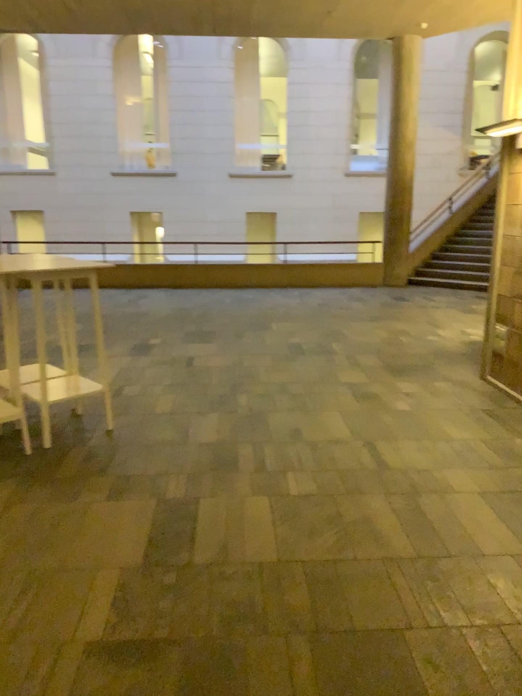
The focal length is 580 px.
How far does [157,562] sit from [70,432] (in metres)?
1.75

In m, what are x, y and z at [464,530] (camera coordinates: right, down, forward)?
(1.01, 0.93, 2.86)

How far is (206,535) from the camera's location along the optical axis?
9.23 feet

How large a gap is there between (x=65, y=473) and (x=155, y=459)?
0.53m

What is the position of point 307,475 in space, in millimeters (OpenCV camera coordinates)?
(280, 803, 3447)

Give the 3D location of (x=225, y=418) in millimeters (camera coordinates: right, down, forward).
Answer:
(-254, 582, 4324)

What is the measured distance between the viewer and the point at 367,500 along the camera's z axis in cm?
315

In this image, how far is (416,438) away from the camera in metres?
4.00

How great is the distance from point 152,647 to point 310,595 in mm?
659

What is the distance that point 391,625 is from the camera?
2.20 m

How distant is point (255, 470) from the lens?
3.51 m

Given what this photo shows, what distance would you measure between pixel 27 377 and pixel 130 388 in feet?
3.42

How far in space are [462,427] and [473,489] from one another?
996 mm

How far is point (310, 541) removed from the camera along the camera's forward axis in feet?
9.09

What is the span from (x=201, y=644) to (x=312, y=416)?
2435 millimetres

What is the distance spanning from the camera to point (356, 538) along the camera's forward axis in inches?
110

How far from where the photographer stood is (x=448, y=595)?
238 centimetres

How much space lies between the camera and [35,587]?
242 centimetres
